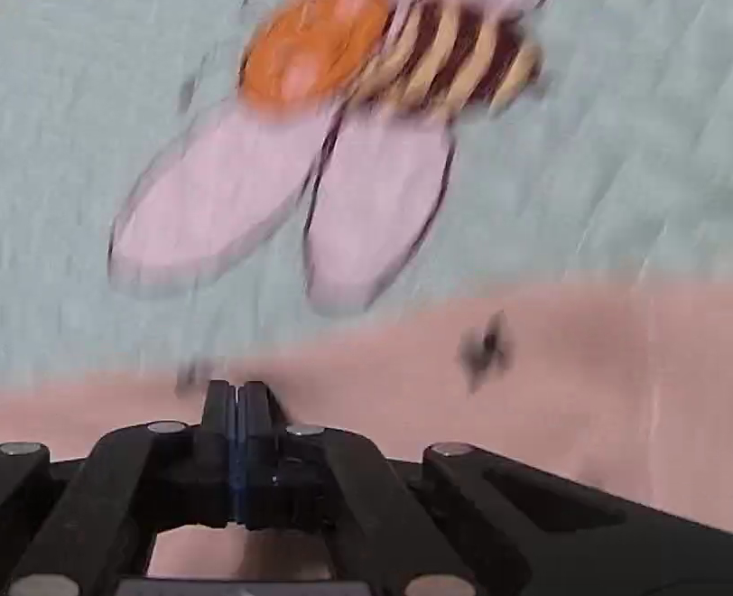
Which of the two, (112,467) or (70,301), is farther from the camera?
(70,301)

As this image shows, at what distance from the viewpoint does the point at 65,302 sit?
197mm

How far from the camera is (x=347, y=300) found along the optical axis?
154 mm

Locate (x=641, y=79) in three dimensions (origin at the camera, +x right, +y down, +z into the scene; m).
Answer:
(0.071, -0.052, 0.153)

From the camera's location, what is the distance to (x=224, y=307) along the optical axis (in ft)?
0.554

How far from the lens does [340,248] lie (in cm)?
16.4

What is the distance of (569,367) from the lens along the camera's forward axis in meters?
0.121

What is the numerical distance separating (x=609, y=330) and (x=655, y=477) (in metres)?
0.030

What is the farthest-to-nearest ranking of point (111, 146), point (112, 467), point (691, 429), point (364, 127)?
point (111, 146) → point (364, 127) → point (691, 429) → point (112, 467)

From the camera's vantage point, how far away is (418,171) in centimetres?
16.7

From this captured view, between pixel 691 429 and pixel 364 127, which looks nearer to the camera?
pixel 691 429

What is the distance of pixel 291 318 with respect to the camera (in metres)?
0.157

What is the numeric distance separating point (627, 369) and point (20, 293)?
192 millimetres

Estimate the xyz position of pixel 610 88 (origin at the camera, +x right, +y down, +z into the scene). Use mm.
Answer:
(63, -50, 155)

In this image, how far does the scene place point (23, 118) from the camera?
0.935ft

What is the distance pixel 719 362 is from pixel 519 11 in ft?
0.398

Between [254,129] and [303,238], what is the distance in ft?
0.177

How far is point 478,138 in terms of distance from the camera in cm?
16.4

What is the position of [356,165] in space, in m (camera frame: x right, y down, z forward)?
(-0.002, -0.035, 0.177)

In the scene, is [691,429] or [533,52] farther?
[533,52]

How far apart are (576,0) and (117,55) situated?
0.204 metres

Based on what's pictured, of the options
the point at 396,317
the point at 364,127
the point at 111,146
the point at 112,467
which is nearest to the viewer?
the point at 112,467

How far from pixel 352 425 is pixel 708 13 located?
14.0 cm
